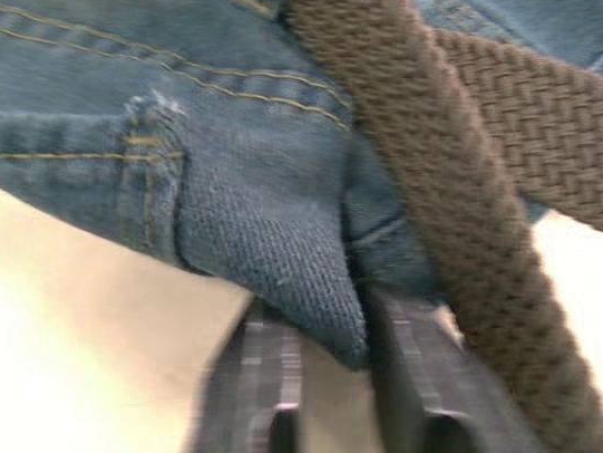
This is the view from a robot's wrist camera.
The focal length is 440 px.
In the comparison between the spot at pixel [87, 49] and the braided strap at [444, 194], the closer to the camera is the braided strap at [444, 194].
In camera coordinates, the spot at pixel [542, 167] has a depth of 95 millimetres.
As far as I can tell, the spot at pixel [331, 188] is 87 millimetres from the camera.
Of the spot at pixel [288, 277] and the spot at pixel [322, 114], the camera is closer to the spot at pixel [288, 277].
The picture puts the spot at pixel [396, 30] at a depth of 92 millimetres.
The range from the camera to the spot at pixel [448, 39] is 100 millimetres.
